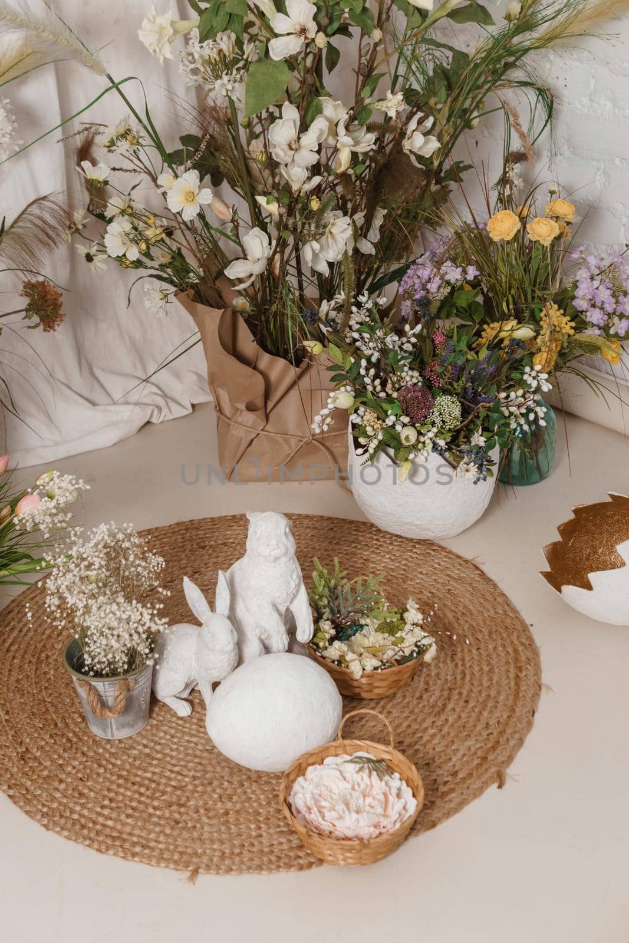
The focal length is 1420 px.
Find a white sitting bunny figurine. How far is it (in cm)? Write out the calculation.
Position in the image: (268, 590)
Edges: (266, 511), (272, 650)
Size in pixels = √((272 − 266)² + (650 − 511)²) = 139 px
True size ≈ 18.0 cm
Depth = focal length × true size ÷ size in pixels = 1420 × 18.0 ÷ 139 = 183.9 cm
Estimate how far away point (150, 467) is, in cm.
246.8
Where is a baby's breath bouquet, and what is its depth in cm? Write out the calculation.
Position in the image: (108, 599)
Edges: (99, 526), (118, 674)
Size in pixels = √((118 − 99)² + (674 − 526)²) = 149 px
True size ≈ 19.2 cm
Depth = focal length × true size ÷ size in pixels = 1420 × 19.2 ÷ 149 = 183.0 cm
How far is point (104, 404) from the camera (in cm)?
258.7
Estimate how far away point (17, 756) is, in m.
1.822
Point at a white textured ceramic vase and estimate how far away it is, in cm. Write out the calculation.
Position in the image: (417, 495)
Edges: (351, 482), (485, 508)
Size in pixels = √((485 − 351)² + (508 − 482)²) = 136 px
True size ≈ 20.6 cm
Depth = focal length × true size ÷ size in pixels = 1420 × 20.6 ÷ 136 = 215.1 cm
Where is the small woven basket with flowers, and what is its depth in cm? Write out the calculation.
Position in the image: (367, 801)
Edges: (289, 821), (418, 772)
Size in pixels = √((418 − 289)² + (821 − 772)²) = 138 px
True size ≈ 16.1 cm
Depth = focal length × true size ÷ size in pixels = 1420 × 16.1 ÷ 138 = 165.7 cm
